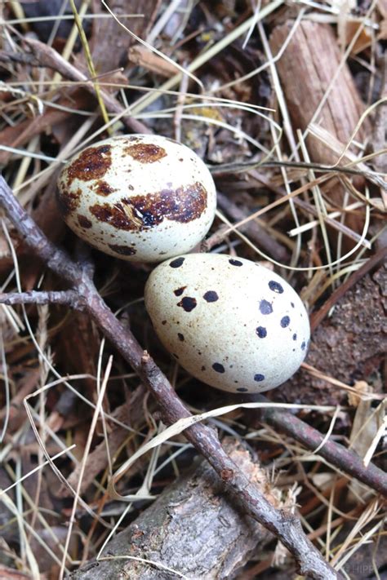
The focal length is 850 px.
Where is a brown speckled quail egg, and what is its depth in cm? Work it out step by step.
Position in the image: (229, 320)
Endpoints: (149, 278), (302, 360)
Size in pixels = sqrt((302 - 149)**2 + (360 - 278)**2) = 174 px
True size ~ 3.1 cm
Depth = focal length * true size / size in pixels = 850 * 3.1 / 174 = 15.1 cm
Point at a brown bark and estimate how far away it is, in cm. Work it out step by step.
Position in the image: (311, 90)
Endpoints: (300, 24), (358, 230)
Size in pixels = sqrt((358 - 300)**2 + (230 - 24)**2) = 214 px
True size ~ 4.5 cm
Depth = focal length * true size / size in pixels = 850 * 4.5 / 214 = 17.9 cm
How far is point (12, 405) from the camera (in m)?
0.176
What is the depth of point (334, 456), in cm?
16.0
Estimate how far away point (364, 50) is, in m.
0.184
